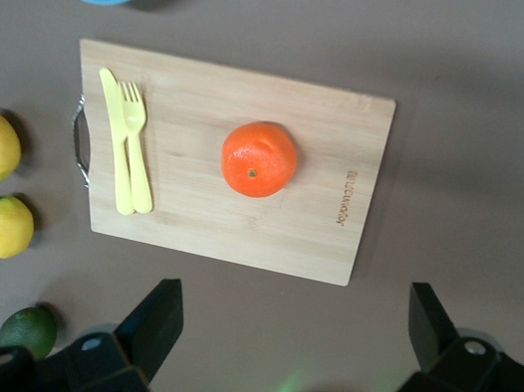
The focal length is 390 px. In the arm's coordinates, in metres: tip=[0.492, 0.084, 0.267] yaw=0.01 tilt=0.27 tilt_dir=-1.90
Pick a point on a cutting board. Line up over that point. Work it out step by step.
Cutting board: pixel (301, 232)
Spot straight below the gripper: (333, 133)
Error right in the image: about -0.039 m
Error up in the image: about -0.124 m
Image right, in the arm's axes = (cos(yaw), sin(yaw)) = (cos(0.01), sin(0.01)) = (1.000, 0.010)
Image up, in the arm's axes = (-sin(yaw), cos(yaw)) = (-0.010, 1.000)
Move = error right * image right + error up * image up = -0.039 * (1.000, 0.010) + (-0.124) * (-0.010, 1.000) = (-0.038, -0.124) m
New position = tip + move = (0.492, 0.084) + (-0.038, -0.124) = (0.454, -0.040) m
Length of the move = sqrt((-0.038)^2 + (-0.124)^2) = 0.130 m
Lined up already (within 0.02 m)? 0.130 >= 0.02, so no
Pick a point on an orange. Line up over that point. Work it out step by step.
Orange: pixel (259, 162)
Spot straight below the gripper: (333, 133)
Error right in the image: about -0.067 m
Error up in the image: about -0.014 m
Image right, in the arm's axes = (cos(yaw), sin(yaw)) = (cos(0.01), sin(0.01)) = (1.000, 0.010)
Image up, in the arm's axes = (-sin(yaw), cos(yaw)) = (-0.010, 1.000)
Move = error right * image right + error up * image up = -0.067 * (1.000, 0.010) + (-0.014) * (-0.010, 1.000) = (-0.067, -0.015) m
New position = tip + move = (0.492, 0.084) + (-0.067, -0.015) = (0.425, 0.069) m
Length of the move = sqrt((-0.067)^2 + (-0.015)^2) = 0.069 m
Lined up already (within 0.02 m)? 0.069 >= 0.02, so no
